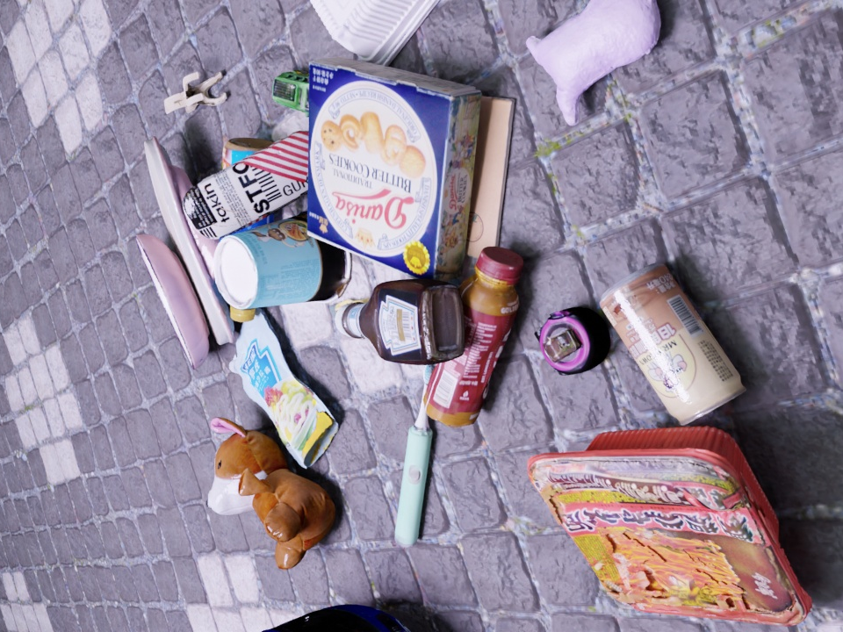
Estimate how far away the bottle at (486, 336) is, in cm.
75.1
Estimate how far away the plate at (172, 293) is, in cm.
106.4
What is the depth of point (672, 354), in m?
0.588
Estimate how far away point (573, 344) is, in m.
0.668
